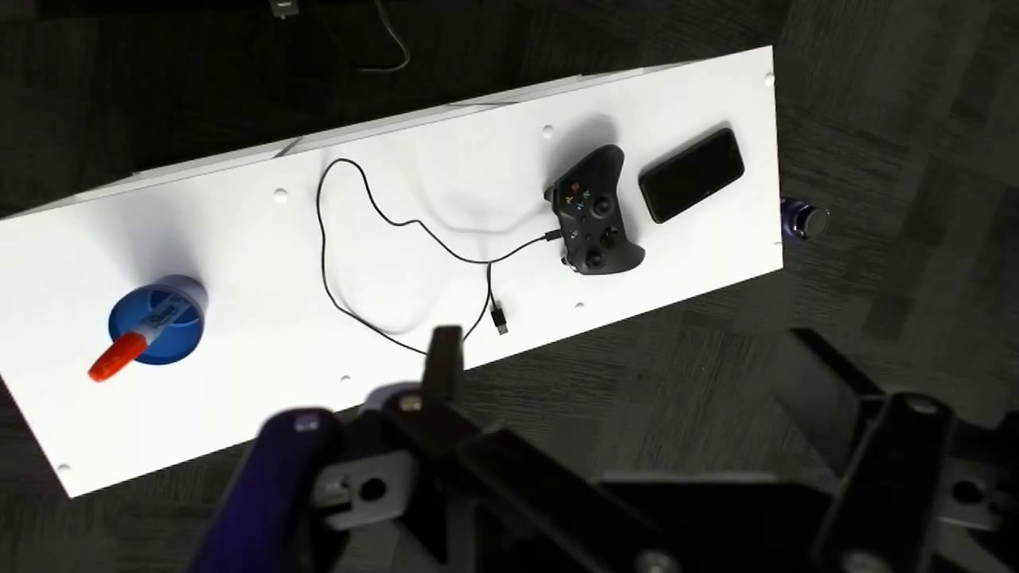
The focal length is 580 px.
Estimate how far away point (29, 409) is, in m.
0.59
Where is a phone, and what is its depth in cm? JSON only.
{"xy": [692, 175], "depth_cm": 73.6}
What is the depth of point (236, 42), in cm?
109.7
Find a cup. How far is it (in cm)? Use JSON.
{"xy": [177, 343], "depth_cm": 55.5}
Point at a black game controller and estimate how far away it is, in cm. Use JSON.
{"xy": [599, 210], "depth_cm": 66.4}
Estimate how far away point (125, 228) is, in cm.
57.6
